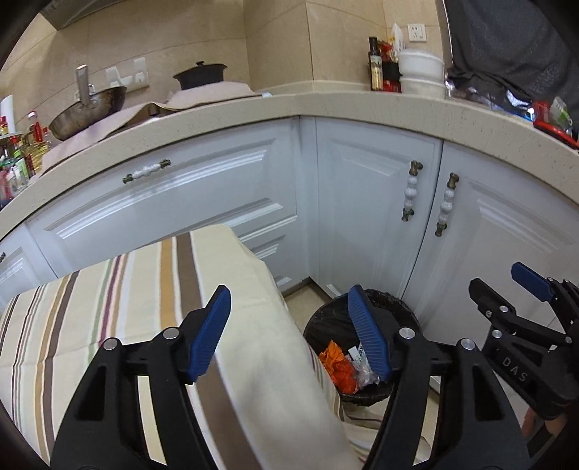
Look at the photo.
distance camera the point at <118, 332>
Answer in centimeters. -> 20.6 cm
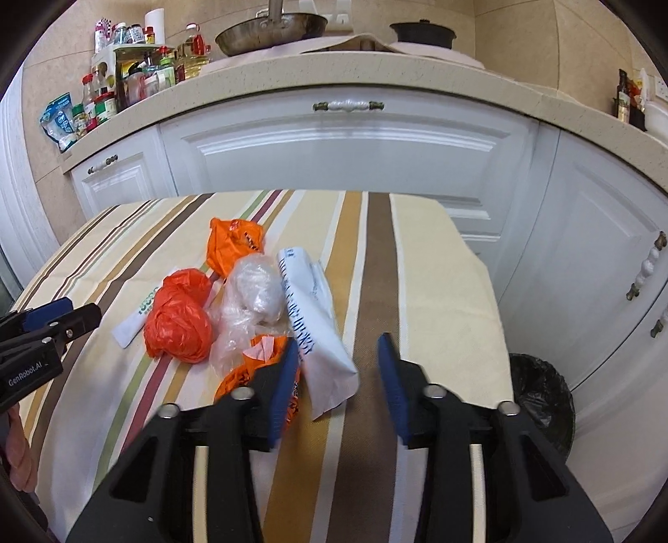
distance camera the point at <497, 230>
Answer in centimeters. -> 54.1 cm
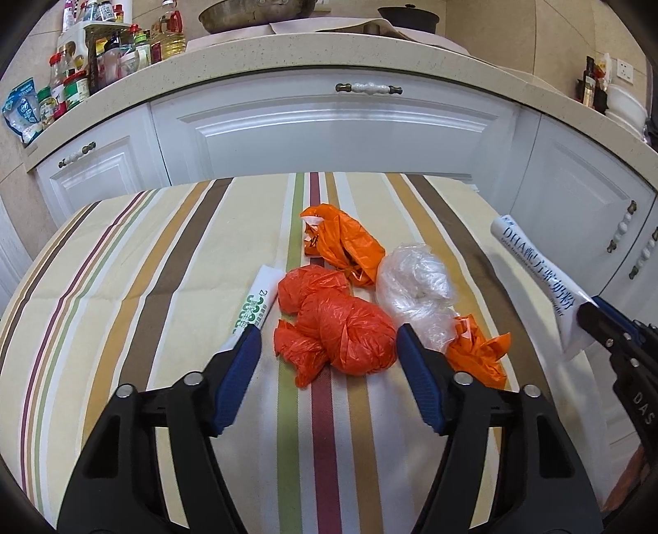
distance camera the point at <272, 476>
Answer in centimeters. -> 9.7 cm
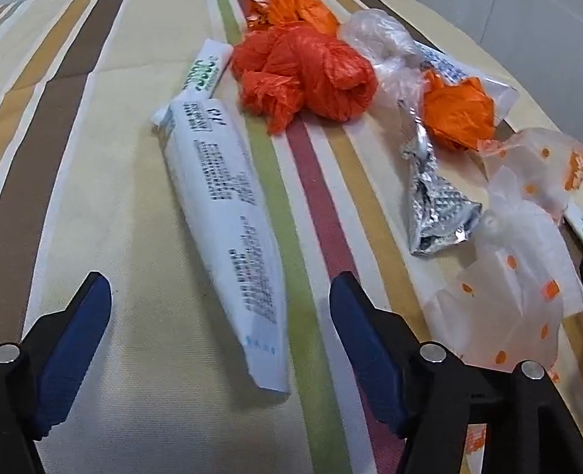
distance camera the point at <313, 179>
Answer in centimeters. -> 17.2 cm
